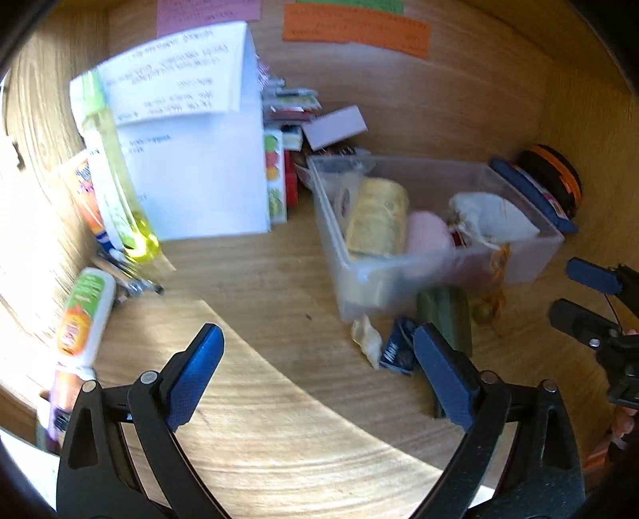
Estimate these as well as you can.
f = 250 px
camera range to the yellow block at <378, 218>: 184 millimetres.
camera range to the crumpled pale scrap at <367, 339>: 166 millimetres.
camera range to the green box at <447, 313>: 145 millimetres.
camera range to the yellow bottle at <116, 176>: 167 millimetres.
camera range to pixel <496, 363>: 154 millimetres.
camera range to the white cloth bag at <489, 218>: 198 millimetres.
